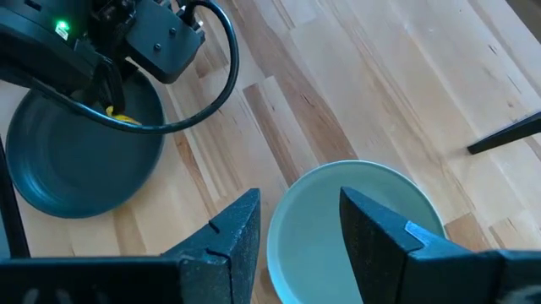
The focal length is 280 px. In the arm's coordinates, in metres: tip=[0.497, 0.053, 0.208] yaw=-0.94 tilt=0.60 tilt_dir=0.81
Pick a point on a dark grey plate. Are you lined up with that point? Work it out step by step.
Dark grey plate: at (81, 164)
Where the gripper would land if lowered vertically: (307, 211)
Error right in the image: about -0.279 m
Error up in the image: about 0.057 m
Image right, in the arm's axes = (cos(yaw), sin(yaw)) = (cos(-0.94), sin(-0.94)) = (0.590, -0.808)
Image up, in the arm's axes = (-sin(yaw), cos(yaw)) = (0.808, 0.590)
Move = error right * image right + error up * image up = -0.279 * (0.590, -0.808) + 0.057 * (0.808, 0.590) = (-0.119, 0.259) m
Goal = tip + move = (0.497, 0.053) + (-0.119, 0.259) = (0.378, 0.312) m
Length of the move = sqrt((-0.119)^2 + 0.259^2) = 0.285 m
Lined up (within 0.02 m)? 0.285 >= 0.02, so no
